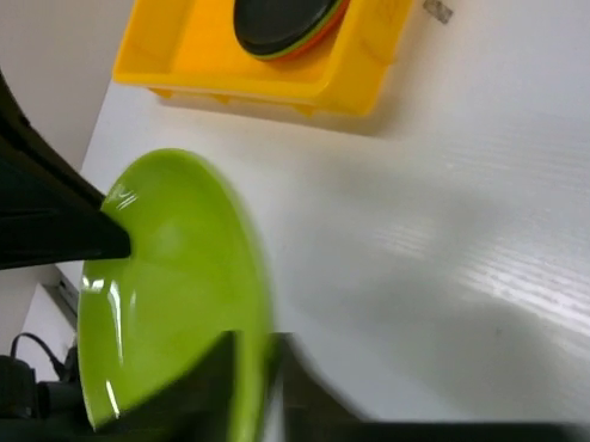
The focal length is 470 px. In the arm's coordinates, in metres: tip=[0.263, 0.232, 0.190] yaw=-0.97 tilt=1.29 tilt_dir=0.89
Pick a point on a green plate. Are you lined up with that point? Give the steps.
Green plate: at (157, 307)
Going straight down, the gripper lands at: (256, 341)
Gap right in the picture ≈ -0.081 m
Gap up in the picture ≈ 0.027 m
Picture right, in the arm's axes = (cos(yaw), sin(yaw)) = (cos(-0.97), sin(-0.97)) = (0.565, -0.825)
Picture up, in the arm's axes = (-sin(yaw), cos(yaw)) = (0.825, 0.565)
Move = gap right · picture right + gap up · picture up = -0.081 · (0.565, -0.825) + 0.027 · (0.825, 0.565) = (-0.023, 0.082) m
Target = tip + move = (0.263, 0.232) + (-0.023, 0.082) = (0.240, 0.314) m
Distance to move = √((-0.023)² + 0.082²) = 0.085 m
Lined up (within 0.02 m)? 0.085 ≥ 0.02, so no
